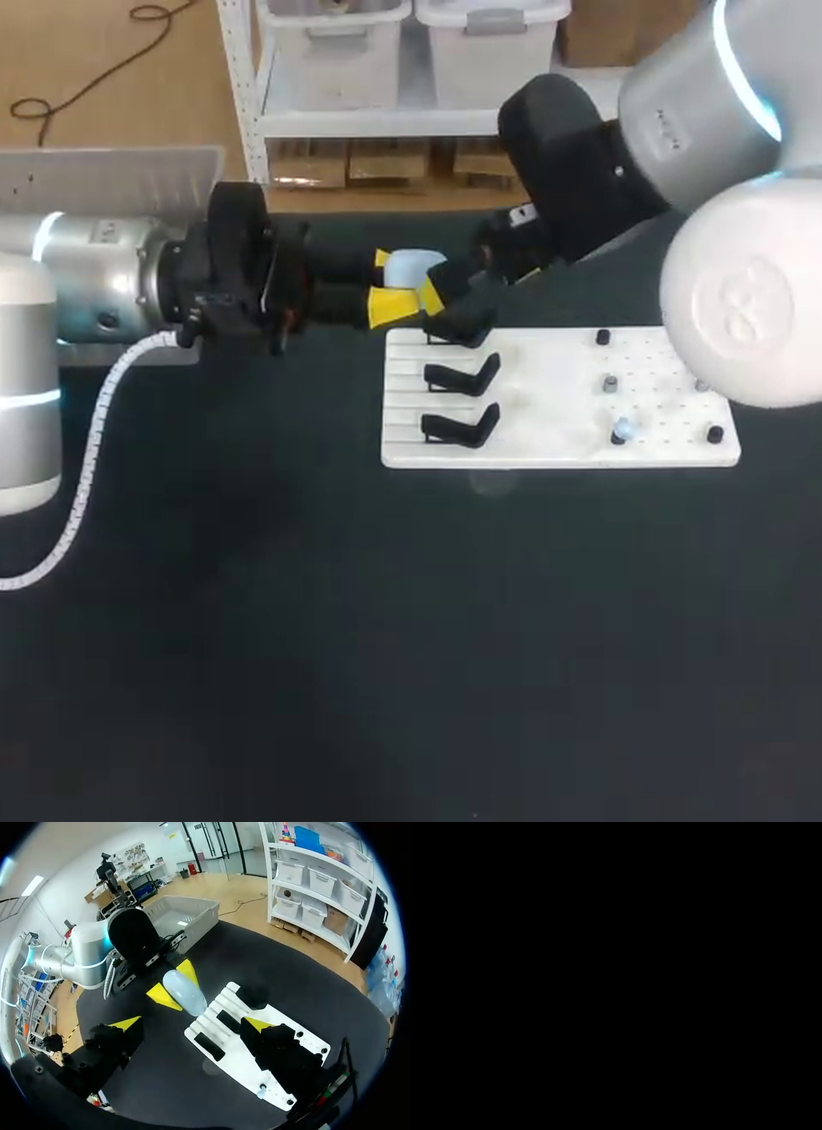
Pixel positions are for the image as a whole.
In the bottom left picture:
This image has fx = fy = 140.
- the pale blue earbud case at pixel (185, 994) span across: 1.0 inches
- object length the pale blue earbud case at pixel (185, 994): 2.2 inches
